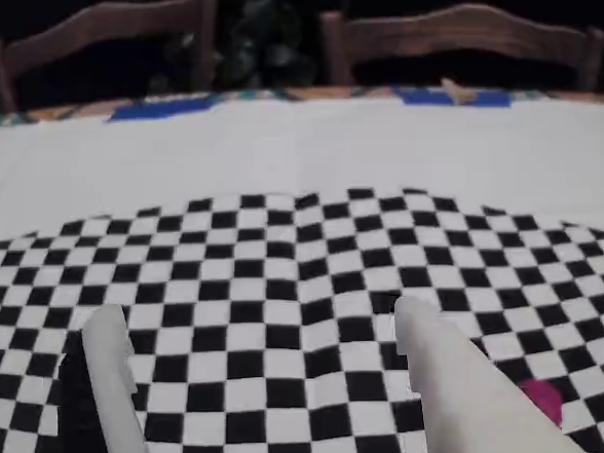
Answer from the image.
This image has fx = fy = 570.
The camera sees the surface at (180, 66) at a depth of 99.5cm.
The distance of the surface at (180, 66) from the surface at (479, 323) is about 84.4cm.
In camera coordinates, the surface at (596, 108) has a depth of 59.8cm.
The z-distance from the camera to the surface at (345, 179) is 44.1cm.
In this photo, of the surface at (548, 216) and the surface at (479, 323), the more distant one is the surface at (548, 216).
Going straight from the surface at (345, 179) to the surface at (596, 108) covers 37.7cm.
